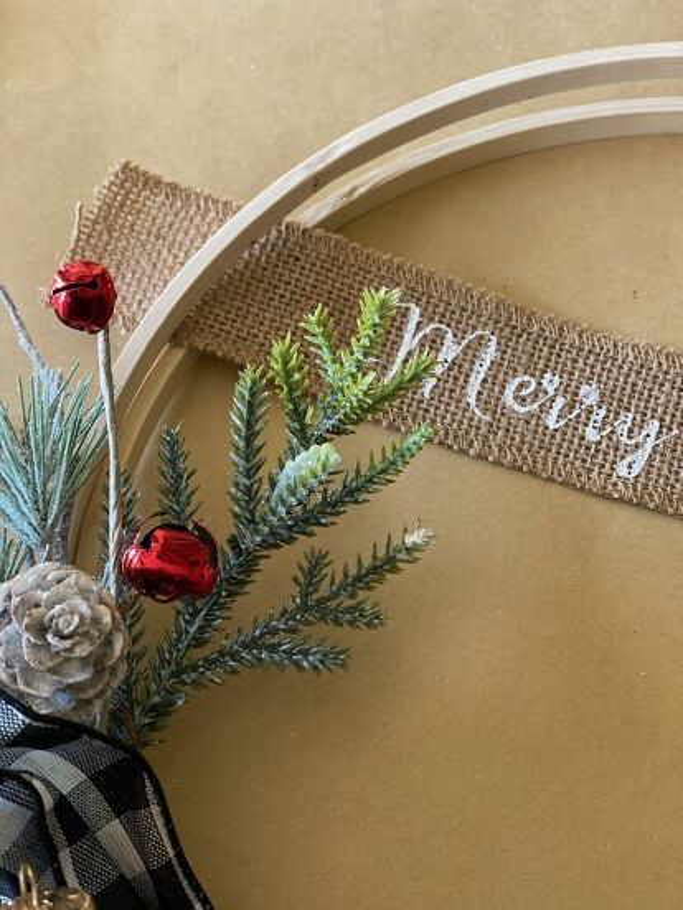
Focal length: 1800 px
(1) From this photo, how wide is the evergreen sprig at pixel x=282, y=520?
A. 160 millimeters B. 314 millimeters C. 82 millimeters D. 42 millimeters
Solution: C
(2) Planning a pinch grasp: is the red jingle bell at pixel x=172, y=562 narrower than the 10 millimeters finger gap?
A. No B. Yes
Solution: A
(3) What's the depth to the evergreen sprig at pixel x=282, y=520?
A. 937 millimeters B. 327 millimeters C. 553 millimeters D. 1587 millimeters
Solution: C
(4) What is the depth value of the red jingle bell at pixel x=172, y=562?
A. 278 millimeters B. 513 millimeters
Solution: B
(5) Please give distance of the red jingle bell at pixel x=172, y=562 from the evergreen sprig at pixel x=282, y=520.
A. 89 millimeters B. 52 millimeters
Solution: B
